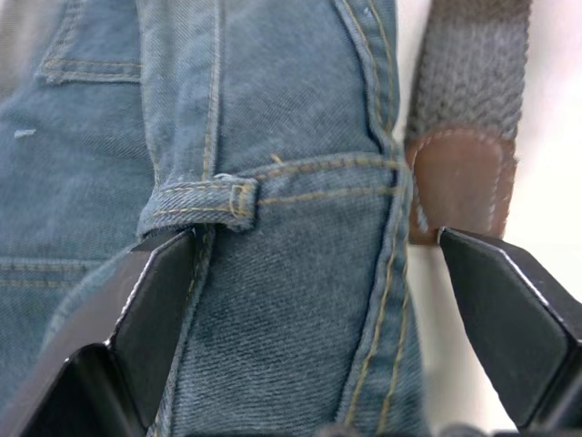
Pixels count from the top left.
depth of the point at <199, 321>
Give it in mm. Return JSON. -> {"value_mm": 93}
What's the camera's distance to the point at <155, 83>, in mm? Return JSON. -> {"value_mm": 129}
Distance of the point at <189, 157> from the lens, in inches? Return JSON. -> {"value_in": 4.3}
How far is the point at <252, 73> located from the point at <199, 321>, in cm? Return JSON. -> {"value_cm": 7.7}
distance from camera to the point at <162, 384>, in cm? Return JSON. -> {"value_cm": 7.4}
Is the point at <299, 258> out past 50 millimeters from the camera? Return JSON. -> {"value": true}
